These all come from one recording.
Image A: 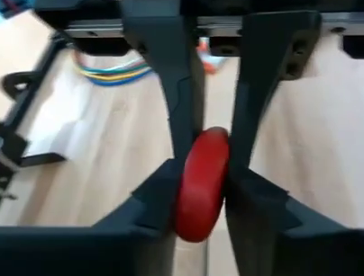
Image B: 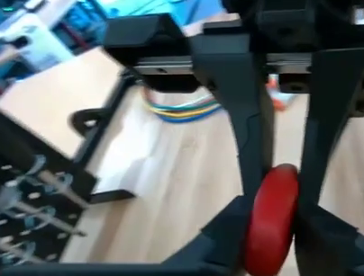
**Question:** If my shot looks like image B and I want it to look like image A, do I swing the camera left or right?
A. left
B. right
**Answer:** B. right

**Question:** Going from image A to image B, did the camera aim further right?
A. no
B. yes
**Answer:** A. no

